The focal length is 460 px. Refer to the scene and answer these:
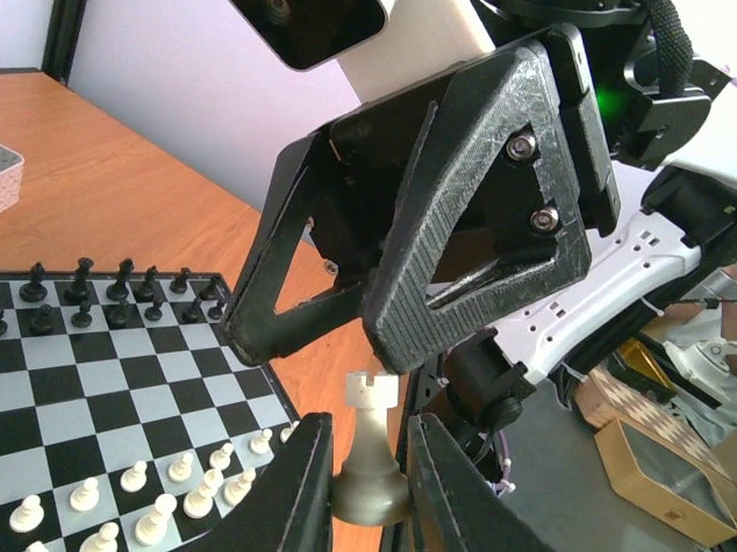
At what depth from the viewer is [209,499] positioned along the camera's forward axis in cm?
32.3

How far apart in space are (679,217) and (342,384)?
37.8 cm

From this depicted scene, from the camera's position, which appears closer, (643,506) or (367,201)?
(367,201)

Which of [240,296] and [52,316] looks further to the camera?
[52,316]

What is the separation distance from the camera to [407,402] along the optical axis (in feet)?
1.815

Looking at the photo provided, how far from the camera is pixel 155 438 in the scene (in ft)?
1.126

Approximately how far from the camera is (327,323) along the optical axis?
0.141 meters

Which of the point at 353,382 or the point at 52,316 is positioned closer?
the point at 353,382

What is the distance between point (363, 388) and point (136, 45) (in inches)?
32.51

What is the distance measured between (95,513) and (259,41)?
0.646 m

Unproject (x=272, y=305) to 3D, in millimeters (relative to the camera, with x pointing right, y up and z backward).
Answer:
(-26, -8, -125)

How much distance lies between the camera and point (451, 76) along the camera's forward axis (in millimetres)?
124

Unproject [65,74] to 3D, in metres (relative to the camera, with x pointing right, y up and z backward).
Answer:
(-0.508, 0.337, -0.751)

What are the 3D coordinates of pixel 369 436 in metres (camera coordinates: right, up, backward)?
(0.000, -0.032, -0.091)

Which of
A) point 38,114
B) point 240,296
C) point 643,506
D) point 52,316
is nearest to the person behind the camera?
point 240,296

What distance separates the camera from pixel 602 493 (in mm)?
634

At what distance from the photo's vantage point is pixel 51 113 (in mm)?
624

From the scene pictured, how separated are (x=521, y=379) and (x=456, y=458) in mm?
388

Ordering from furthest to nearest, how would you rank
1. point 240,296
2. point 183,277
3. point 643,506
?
point 643,506 → point 183,277 → point 240,296

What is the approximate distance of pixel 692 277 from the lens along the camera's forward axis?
0.437 meters

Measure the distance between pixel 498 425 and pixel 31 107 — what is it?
0.715m

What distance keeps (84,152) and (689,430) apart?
3.659ft

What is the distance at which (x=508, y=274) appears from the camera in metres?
0.115
